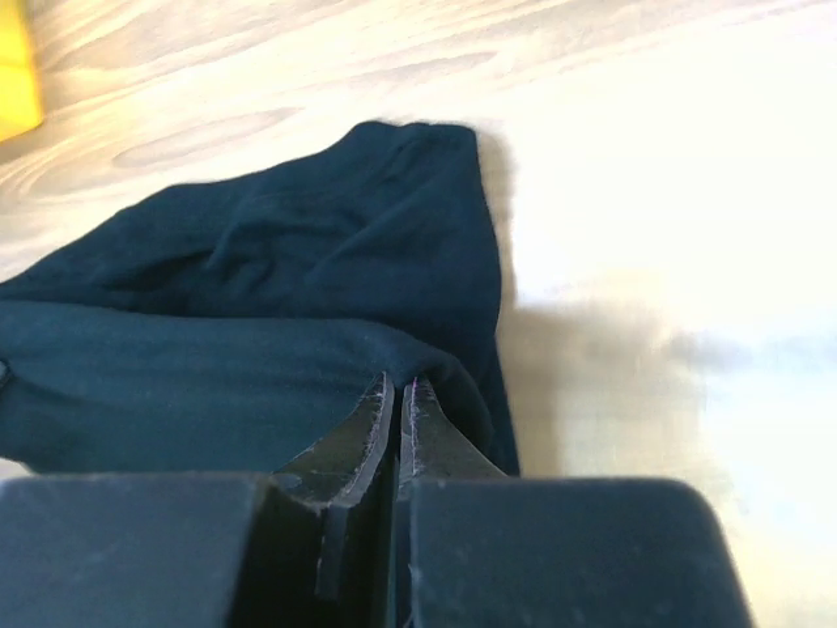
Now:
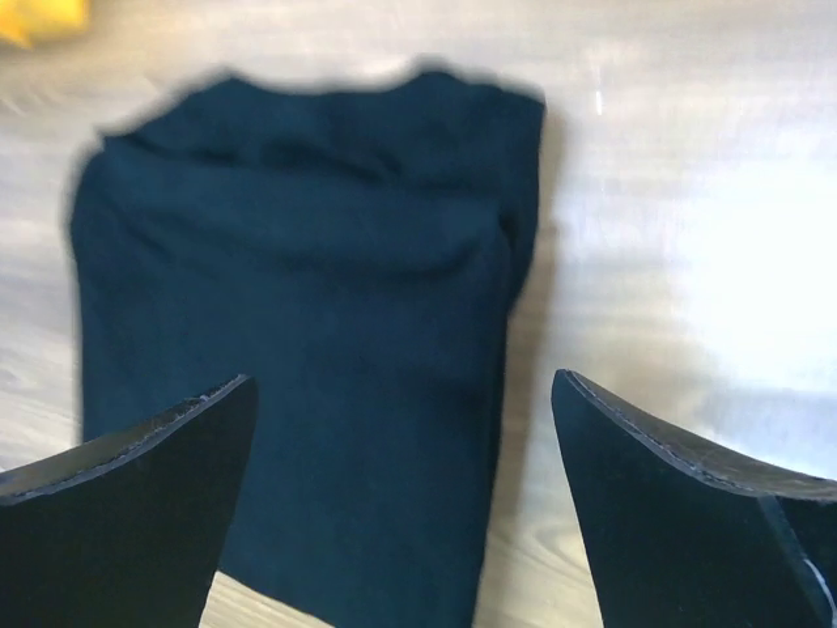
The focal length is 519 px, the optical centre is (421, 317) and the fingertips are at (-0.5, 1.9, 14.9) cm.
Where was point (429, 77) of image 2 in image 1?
[362, 128]
